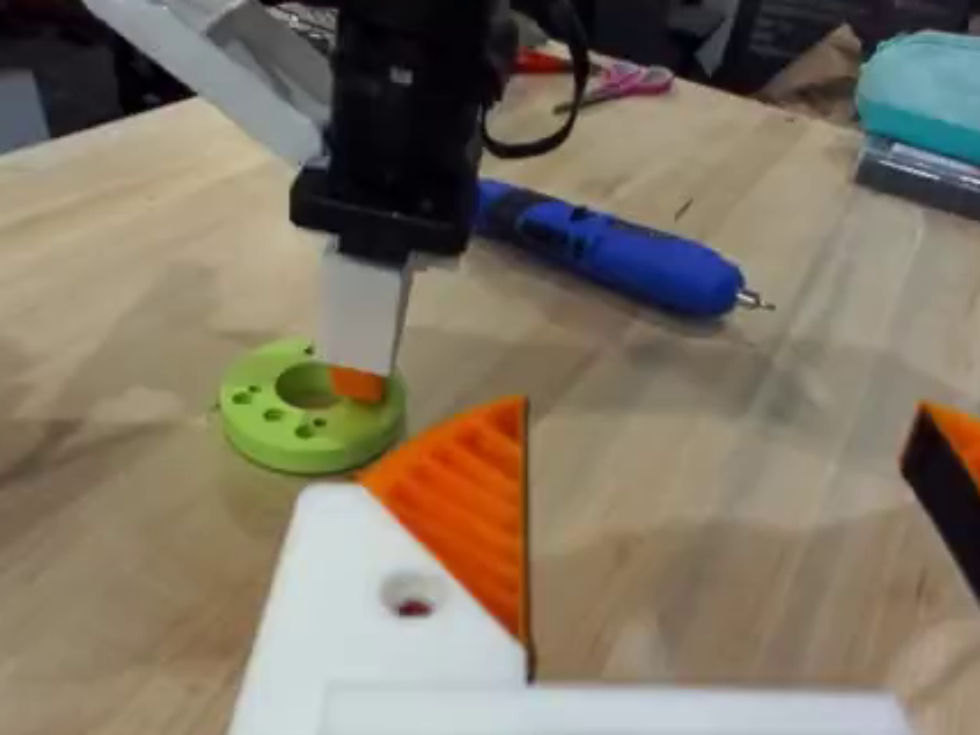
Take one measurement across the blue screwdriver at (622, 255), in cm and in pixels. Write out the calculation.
Physical size ~ 4.3 cm
Edge pixels: (613, 287), (632, 224)
Size in pixels = sqrt((632 - 613)**2 + (287 - 224)**2) = 66 px
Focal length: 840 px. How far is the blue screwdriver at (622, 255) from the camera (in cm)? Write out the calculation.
Distance from the camera = focal length * physical size / size in pixels = 840 * 4.3 / 66 = 54.7 cm
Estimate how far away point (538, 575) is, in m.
0.361
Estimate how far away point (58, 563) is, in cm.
33.2
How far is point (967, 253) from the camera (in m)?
0.686
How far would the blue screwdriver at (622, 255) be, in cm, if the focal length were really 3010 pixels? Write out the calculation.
Distance from the camera = focal length * physical size / size in pixels = 3010 * 4.3 / 66 = 196.1 cm
